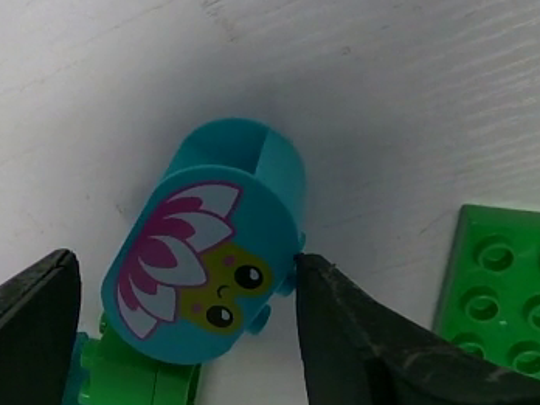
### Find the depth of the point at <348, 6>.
147 mm

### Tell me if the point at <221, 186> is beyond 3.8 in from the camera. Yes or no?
Yes

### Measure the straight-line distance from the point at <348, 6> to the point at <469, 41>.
29 mm

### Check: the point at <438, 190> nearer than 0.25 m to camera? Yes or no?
Yes

